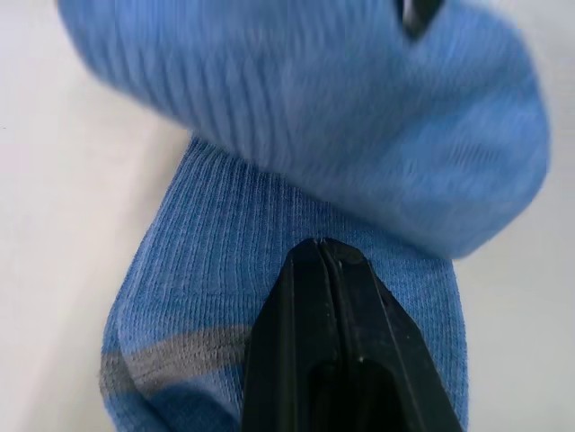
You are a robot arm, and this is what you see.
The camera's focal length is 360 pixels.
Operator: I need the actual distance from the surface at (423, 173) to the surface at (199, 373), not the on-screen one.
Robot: Roughly 0.064 m.
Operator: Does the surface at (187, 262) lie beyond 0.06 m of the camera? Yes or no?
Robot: Yes.
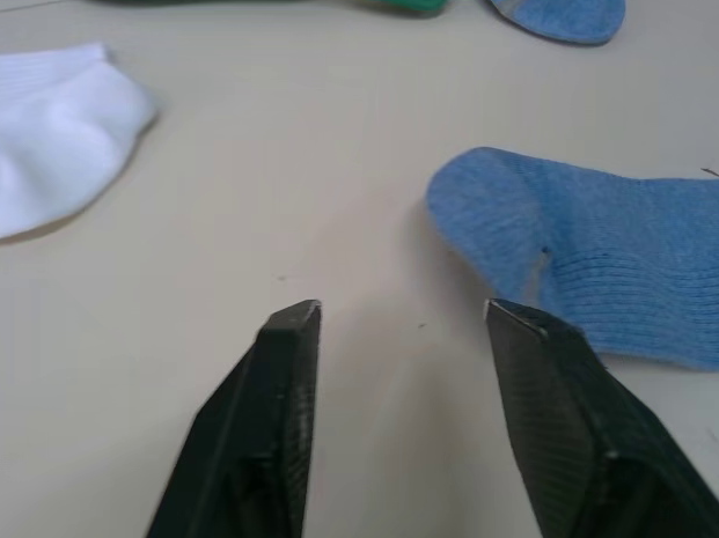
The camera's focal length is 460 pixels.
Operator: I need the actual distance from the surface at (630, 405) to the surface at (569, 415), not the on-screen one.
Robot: Roughly 0.008 m.
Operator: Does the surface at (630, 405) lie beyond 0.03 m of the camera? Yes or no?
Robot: Yes.
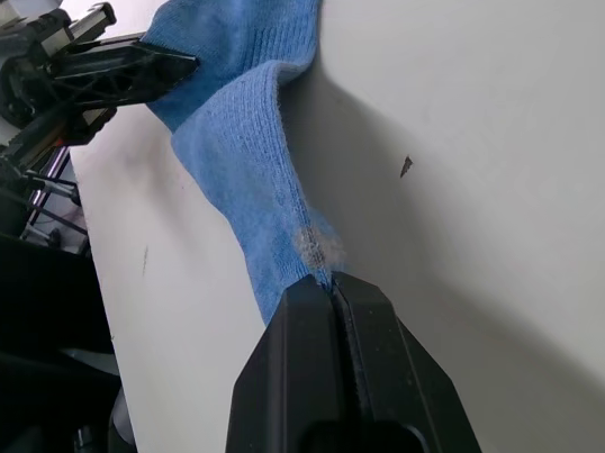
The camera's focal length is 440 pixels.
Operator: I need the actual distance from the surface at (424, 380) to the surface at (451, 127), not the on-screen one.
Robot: Roughly 0.089 m.
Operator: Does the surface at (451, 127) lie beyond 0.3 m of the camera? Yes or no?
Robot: No.
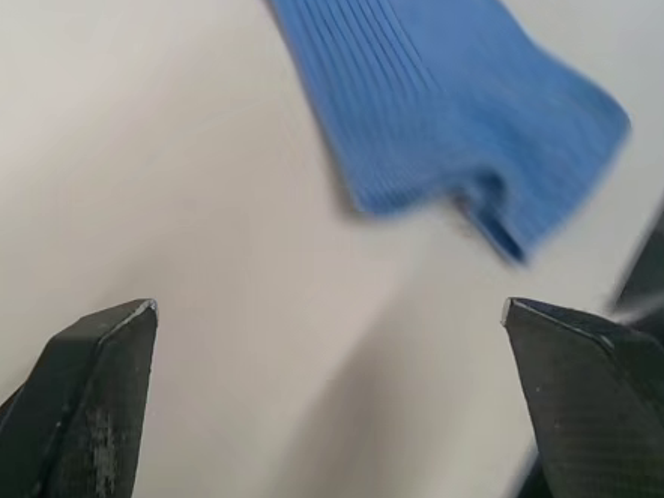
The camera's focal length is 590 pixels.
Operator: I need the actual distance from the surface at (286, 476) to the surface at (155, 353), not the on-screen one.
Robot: Roughly 0.036 m.
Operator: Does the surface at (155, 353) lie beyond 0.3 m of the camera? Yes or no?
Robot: No.
